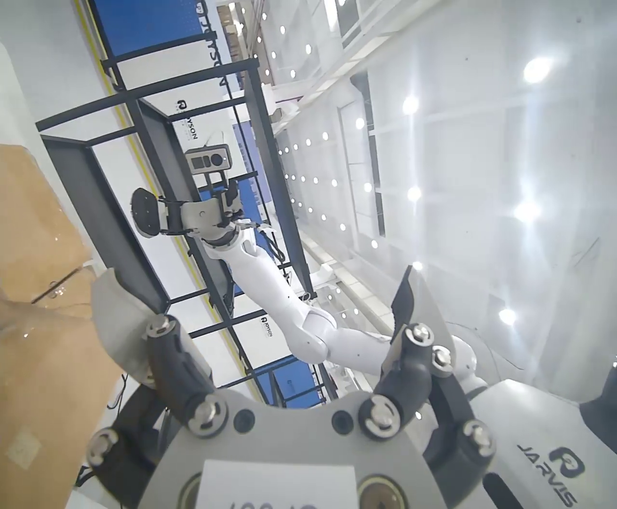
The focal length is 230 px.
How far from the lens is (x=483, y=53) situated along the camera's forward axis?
3011mm

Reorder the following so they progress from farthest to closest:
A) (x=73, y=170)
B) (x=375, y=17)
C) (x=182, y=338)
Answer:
(x=375, y=17)
(x=73, y=170)
(x=182, y=338)

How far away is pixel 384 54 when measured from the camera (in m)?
4.151

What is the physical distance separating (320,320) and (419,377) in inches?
17.92

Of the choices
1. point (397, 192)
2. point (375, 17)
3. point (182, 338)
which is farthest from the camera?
point (397, 192)

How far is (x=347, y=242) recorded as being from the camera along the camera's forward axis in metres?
6.423

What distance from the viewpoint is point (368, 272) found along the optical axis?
594.2 centimetres

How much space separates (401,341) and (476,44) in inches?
199.17

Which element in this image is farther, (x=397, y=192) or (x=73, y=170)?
(x=397, y=192)

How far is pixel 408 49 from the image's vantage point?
3784 millimetres

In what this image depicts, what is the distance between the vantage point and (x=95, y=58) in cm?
197.0

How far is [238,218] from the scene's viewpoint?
33.5 centimetres

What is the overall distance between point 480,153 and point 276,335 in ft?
14.479

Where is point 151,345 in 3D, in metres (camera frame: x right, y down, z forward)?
(-0.044, 0.027, 0.069)

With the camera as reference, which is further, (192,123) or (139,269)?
(192,123)

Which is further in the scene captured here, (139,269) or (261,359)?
(261,359)

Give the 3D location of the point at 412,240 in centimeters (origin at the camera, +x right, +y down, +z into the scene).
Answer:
(261.4, -41.2, 506.7)

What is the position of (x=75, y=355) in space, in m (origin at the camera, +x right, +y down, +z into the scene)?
(-0.191, 0.084, 0.188)

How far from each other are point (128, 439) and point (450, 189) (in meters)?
5.175

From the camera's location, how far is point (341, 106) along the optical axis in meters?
5.106

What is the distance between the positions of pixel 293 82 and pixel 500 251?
517.7 centimetres

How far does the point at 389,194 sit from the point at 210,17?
4.369m

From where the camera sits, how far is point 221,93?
2385 millimetres
